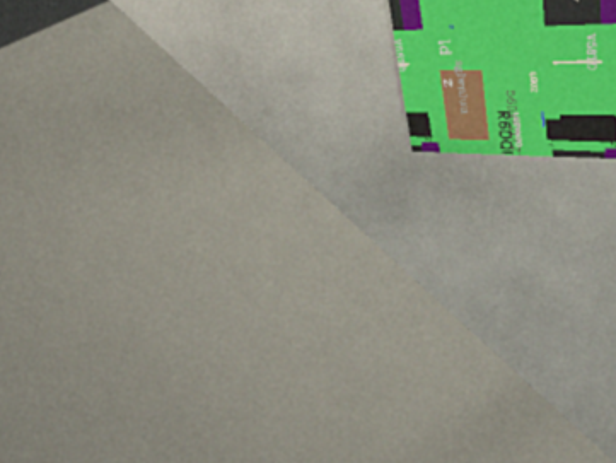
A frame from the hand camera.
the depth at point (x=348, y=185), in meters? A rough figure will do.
0.38 meters

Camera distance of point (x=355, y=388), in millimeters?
1733 millimeters

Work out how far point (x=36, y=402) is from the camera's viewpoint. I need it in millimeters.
2391 millimeters

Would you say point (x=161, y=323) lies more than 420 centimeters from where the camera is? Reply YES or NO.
NO

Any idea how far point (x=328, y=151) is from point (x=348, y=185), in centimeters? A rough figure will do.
2 centimeters

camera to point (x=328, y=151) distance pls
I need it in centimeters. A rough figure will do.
38 centimeters

